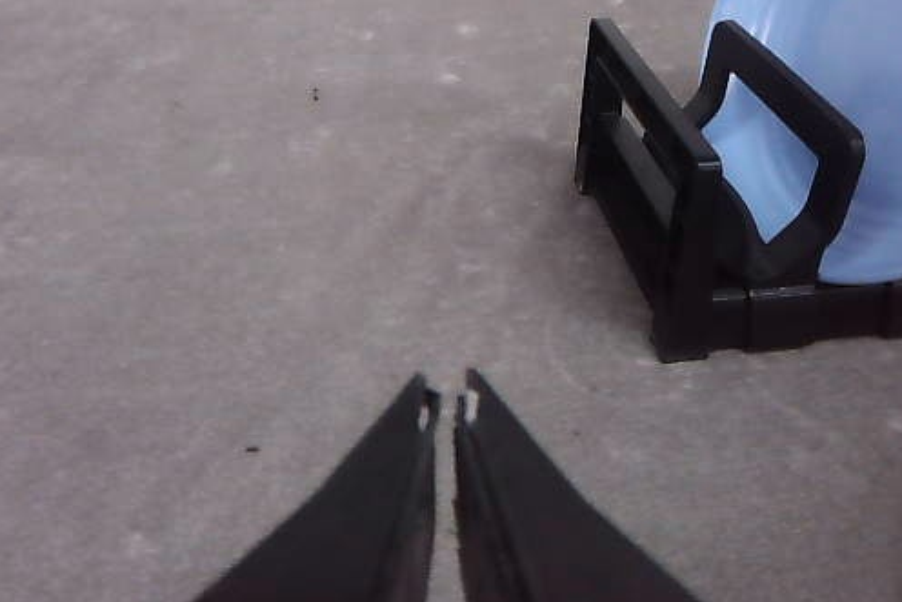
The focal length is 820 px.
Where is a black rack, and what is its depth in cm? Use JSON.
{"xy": [722, 290], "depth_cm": 28.5}
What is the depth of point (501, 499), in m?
0.09
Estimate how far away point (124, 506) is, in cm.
24.3
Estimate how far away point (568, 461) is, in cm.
25.3
